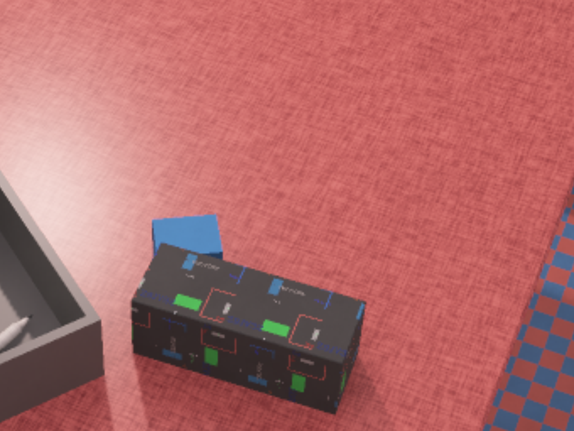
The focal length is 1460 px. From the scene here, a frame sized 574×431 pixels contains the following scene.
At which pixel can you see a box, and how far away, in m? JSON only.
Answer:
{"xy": [247, 327], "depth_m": 1.156}

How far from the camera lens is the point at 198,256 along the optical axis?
3.945ft

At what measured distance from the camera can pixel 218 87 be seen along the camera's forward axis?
1.443 metres

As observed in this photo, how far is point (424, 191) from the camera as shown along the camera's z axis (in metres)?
1.364

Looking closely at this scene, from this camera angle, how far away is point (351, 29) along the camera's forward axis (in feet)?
4.961

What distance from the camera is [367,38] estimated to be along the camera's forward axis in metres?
1.505

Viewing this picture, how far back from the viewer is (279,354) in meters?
1.155

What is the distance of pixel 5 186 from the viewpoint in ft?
4.057

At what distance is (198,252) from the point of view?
48.58 inches

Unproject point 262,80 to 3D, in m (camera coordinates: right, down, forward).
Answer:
(-0.024, -0.134, 1.453)
